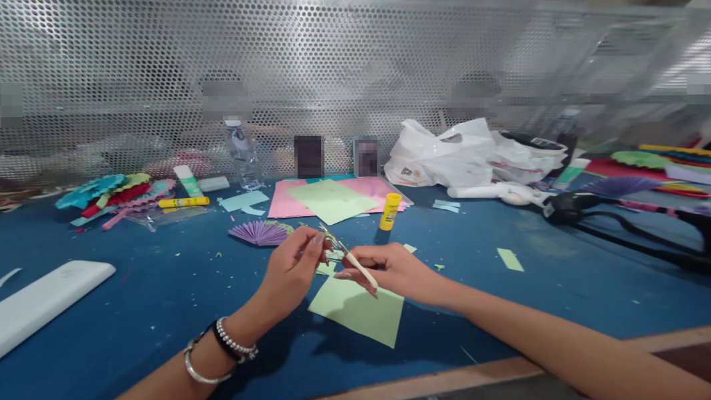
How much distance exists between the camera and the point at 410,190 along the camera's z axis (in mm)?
598

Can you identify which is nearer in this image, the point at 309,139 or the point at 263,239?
the point at 263,239

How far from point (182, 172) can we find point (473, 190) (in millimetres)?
695

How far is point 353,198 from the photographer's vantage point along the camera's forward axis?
1.701 feet

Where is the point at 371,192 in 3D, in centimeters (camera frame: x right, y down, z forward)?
(3.9, -2.6, 55.8)

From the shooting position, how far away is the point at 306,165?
625 millimetres

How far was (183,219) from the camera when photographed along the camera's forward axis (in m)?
0.40

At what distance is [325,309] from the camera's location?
26.2 cm

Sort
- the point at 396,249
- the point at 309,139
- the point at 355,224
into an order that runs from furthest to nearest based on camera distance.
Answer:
1. the point at 309,139
2. the point at 355,224
3. the point at 396,249

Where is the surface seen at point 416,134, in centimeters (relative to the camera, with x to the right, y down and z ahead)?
(13.6, -20.1, 50.7)

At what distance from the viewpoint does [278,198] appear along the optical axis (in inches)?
19.82

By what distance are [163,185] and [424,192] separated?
26.79 inches

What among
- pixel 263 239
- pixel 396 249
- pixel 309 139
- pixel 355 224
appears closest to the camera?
pixel 396 249

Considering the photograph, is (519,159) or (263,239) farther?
(519,159)

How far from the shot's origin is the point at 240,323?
6.88 inches

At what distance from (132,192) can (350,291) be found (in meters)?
0.57

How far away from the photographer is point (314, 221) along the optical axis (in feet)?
1.40

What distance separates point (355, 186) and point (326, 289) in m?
0.37

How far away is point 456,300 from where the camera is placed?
0.725ft

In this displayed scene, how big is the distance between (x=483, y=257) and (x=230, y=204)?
1.720 feet

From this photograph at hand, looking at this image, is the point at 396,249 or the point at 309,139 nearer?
the point at 396,249

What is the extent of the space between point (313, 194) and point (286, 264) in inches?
13.48

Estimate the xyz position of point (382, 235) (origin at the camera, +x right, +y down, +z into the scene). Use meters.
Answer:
(0.050, 0.089, 0.414)
